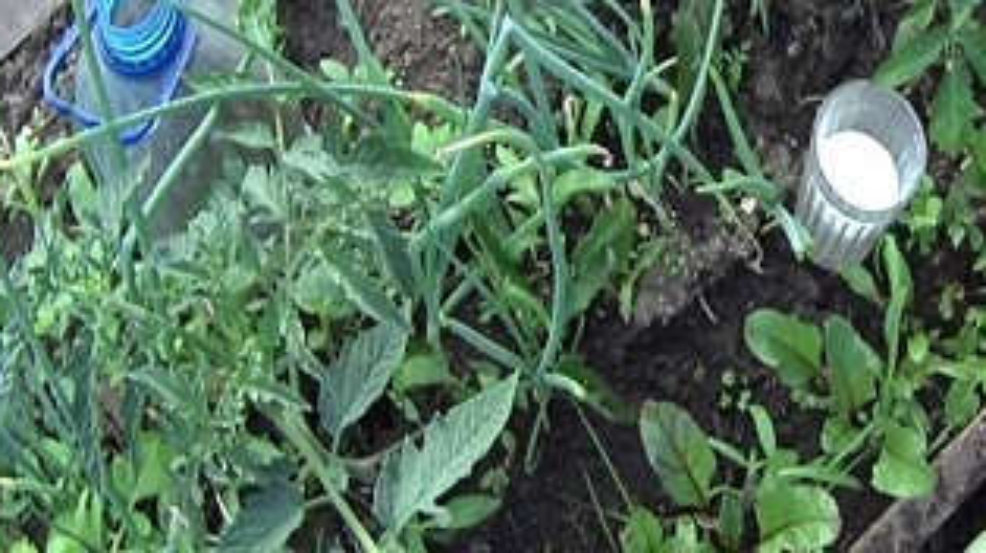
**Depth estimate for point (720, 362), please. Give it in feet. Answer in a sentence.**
The depth is 6.2 feet.

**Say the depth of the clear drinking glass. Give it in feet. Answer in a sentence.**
The depth is 6.1 feet.

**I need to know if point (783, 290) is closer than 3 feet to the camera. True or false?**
false

